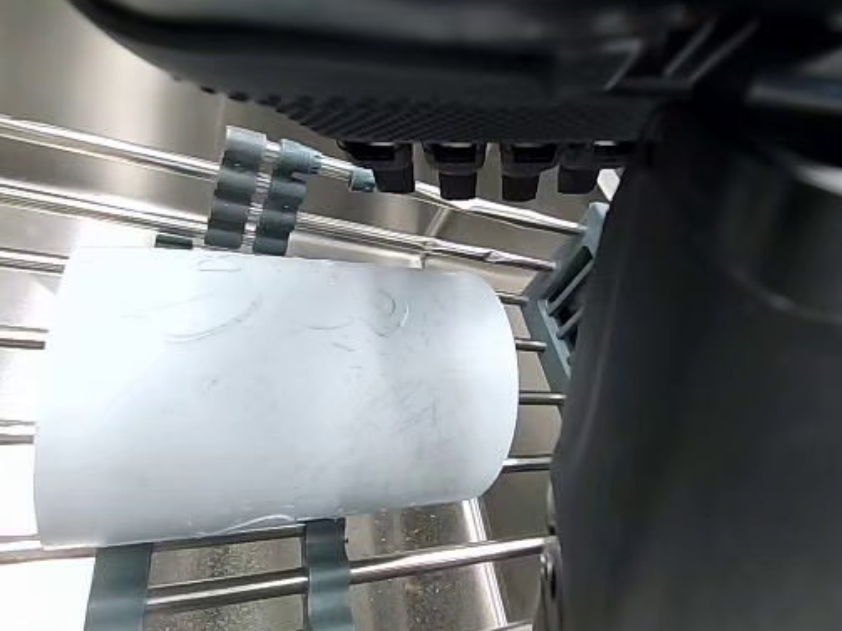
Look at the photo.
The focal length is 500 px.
- the depth at the cup in inches? A rough figure will do. Digits only.
= 4
